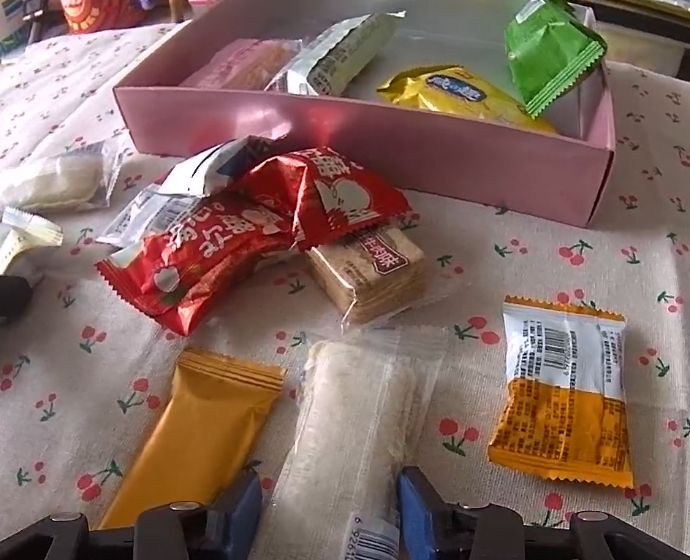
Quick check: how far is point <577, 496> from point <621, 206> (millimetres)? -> 153 millimetres.
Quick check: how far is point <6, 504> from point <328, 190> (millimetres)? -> 170 millimetres.
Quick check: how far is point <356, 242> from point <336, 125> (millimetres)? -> 66 millimetres.
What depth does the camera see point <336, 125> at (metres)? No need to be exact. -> 0.24 metres.
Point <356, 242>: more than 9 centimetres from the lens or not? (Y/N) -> Y.
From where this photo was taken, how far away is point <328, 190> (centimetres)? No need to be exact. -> 21 centimetres.
